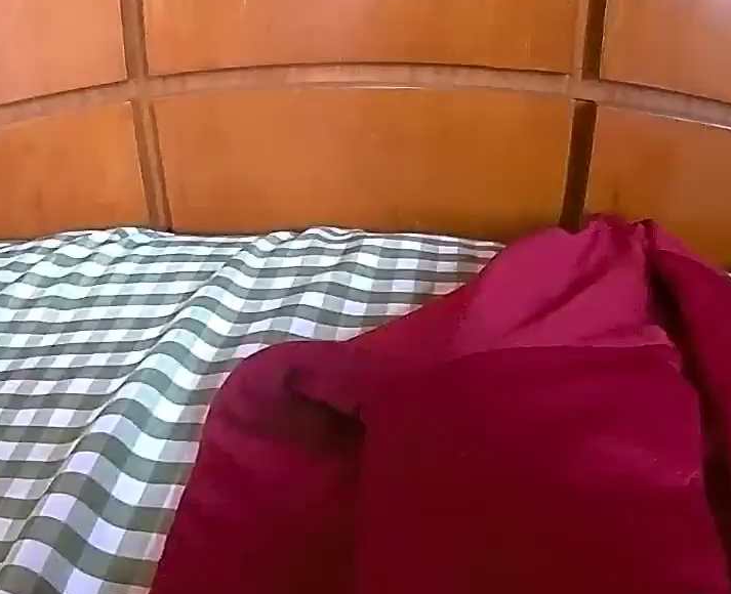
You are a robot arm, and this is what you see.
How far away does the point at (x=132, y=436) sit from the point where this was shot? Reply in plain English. In this image, the depth of the point at (x=132, y=436) is roughly 12.4 in.
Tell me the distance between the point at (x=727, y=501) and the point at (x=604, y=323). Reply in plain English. In the real scene, the point at (x=727, y=501) and the point at (x=604, y=323) are separated by 5.9 in, point to point.
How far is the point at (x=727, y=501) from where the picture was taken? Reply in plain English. The point at (x=727, y=501) has a depth from the camera of 11.1 in.
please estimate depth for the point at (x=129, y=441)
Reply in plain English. The z-distance from the camera to the point at (x=129, y=441) is 12.3 in.
